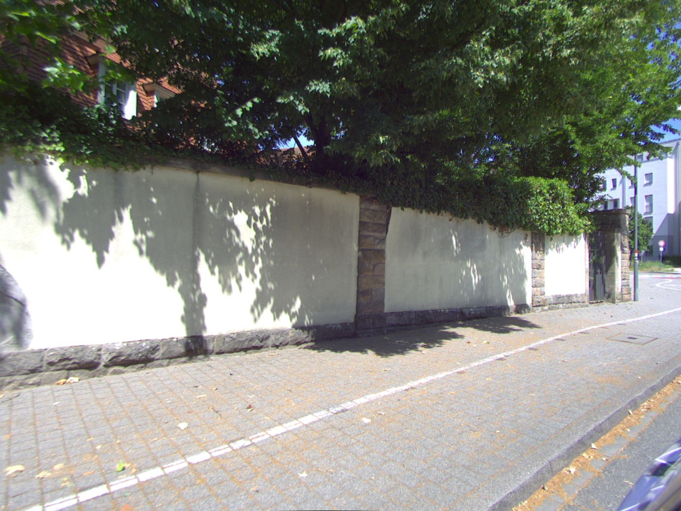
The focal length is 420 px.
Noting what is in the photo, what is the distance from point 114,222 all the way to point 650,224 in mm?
63472

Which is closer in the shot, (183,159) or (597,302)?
(183,159)

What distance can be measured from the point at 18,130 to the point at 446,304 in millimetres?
7014

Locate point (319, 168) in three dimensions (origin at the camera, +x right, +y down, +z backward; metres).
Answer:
(-0.36, -1.45, -7.26)

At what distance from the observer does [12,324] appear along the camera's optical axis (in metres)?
4.12

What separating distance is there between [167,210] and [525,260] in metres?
8.15

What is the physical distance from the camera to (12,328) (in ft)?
13.5

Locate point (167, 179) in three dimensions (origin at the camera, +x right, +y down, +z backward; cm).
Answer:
(-211, -89, -508)

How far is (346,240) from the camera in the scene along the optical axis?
22.3ft

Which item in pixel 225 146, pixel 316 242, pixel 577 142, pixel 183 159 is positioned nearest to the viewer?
pixel 183 159

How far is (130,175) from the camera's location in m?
4.81

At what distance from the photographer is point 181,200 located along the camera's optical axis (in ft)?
17.0

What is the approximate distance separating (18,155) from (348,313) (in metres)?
4.68

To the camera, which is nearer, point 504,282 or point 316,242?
point 316,242

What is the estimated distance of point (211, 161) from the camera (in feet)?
17.5

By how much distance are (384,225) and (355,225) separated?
0.59m

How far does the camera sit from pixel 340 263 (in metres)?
6.71

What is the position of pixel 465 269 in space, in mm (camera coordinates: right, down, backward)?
(2522, 272, -8623)

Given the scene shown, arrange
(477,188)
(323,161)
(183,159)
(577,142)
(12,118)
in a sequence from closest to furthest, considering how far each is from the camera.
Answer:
1. (12,118)
2. (183,159)
3. (323,161)
4. (477,188)
5. (577,142)

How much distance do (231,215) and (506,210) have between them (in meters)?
6.11

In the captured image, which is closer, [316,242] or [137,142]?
[137,142]

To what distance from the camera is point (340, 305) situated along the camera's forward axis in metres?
6.66

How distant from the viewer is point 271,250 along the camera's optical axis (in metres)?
5.97
